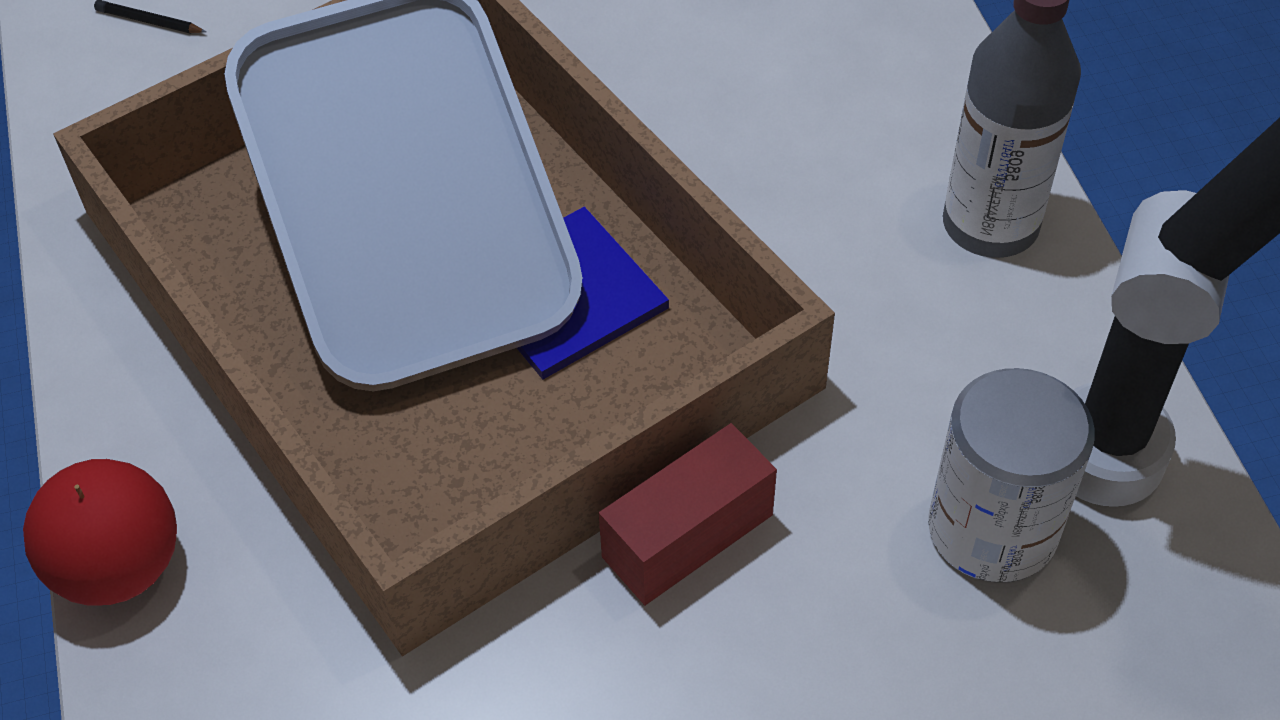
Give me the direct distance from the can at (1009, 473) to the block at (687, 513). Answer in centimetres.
17.5 cm

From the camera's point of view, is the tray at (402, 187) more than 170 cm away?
no

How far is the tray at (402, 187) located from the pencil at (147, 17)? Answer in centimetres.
30.2 cm

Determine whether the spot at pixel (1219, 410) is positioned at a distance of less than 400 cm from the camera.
yes

